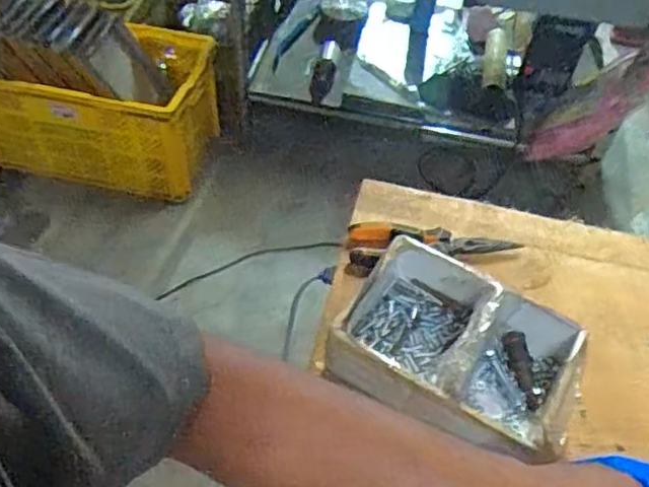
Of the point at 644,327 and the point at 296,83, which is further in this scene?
the point at 296,83

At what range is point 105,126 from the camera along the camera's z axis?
1616 millimetres

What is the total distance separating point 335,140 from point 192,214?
1.490 feet

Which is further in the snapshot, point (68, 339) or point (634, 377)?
point (634, 377)

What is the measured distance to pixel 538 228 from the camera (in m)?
0.81

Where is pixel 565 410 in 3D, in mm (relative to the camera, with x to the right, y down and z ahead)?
(220, 153, 588)

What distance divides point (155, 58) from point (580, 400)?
141.7 cm

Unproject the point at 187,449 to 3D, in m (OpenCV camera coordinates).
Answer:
(-0.083, 0.125, 0.392)

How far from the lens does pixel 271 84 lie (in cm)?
170.6

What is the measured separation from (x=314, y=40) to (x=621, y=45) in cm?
117.3

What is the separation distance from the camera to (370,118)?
1.75 m

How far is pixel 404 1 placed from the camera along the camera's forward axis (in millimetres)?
1849

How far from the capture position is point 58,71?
5.210 feet

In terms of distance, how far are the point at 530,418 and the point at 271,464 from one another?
346mm

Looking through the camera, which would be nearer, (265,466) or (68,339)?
(68,339)

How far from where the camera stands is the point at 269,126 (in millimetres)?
1760

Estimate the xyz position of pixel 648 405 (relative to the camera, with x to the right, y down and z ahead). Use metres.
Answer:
(0.336, 0.167, 0.663)

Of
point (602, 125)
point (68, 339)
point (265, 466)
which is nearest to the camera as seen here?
point (68, 339)

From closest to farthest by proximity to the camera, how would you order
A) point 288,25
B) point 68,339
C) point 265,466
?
point 68,339
point 265,466
point 288,25

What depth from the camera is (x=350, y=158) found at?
1.81 m

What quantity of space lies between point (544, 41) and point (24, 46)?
1.31 metres

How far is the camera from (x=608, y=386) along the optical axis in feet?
2.23

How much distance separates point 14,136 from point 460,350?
1.50 m
